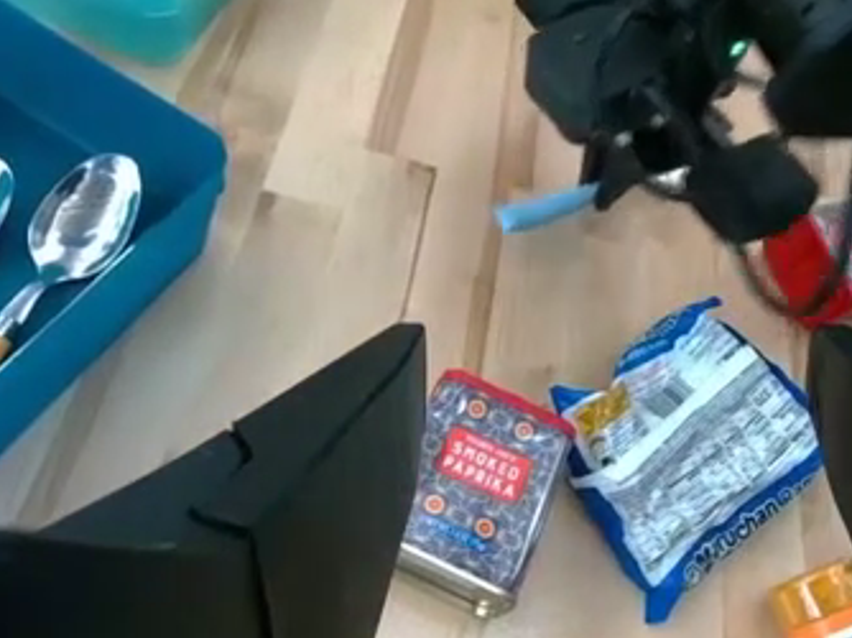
Which way is the blue-handled utensil at (x=544, y=210), left or right of the gripper jaws?
(A) right
(B) left
Answer: (B)
Compute the distance along the gripper's forward axis from the finger tips to the blue-handled utensil at (x=544, y=210).
(A) 0.331 m
(B) 0.531 m
Answer: (A)
